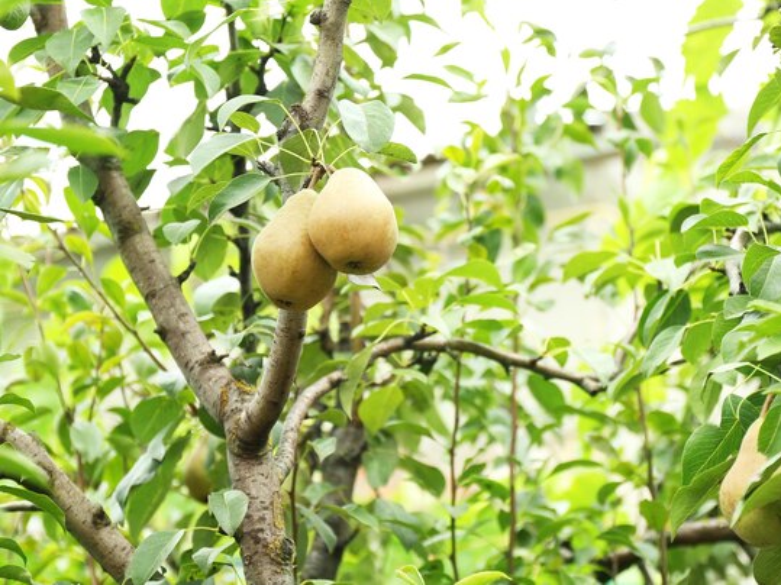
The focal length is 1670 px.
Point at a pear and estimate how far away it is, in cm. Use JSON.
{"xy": [767, 516], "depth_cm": 109.6}
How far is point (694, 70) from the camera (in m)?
1.87
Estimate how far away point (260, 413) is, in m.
1.23
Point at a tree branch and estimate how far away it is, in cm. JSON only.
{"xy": [418, 345], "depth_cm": 156.2}
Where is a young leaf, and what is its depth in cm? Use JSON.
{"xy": [367, 123], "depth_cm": 115.0}
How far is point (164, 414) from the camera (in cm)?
154.6
